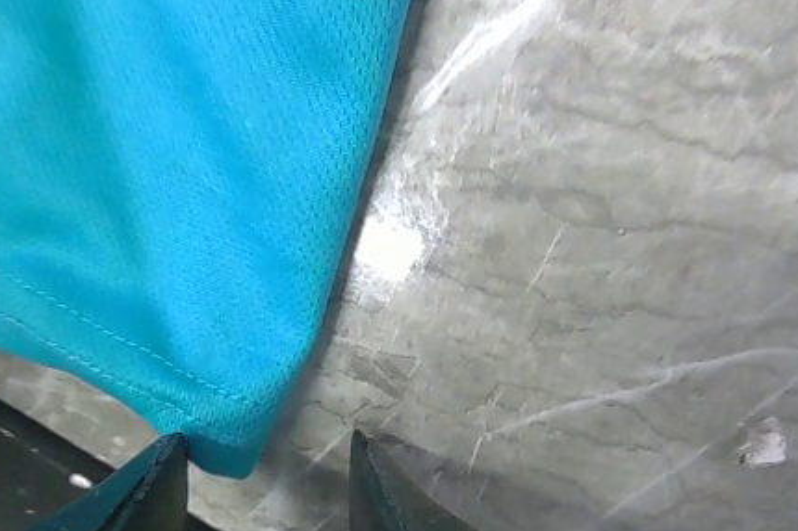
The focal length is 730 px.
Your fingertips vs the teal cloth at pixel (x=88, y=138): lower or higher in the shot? Lower
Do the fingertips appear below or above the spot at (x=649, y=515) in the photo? Above
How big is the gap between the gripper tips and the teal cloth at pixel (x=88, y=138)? Approximately 7.5 centimeters
